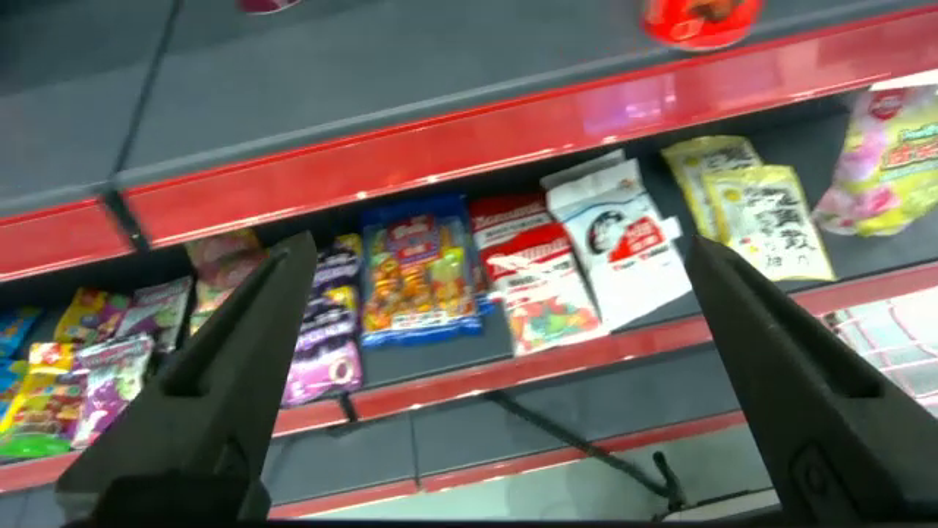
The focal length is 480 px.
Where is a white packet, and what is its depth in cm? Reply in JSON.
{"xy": [604, 207], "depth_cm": 66.8}
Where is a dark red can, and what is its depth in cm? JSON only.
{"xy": [695, 24], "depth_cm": 27.3}
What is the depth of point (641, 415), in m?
0.96
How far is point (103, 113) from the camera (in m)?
0.34
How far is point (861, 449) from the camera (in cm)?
7.1
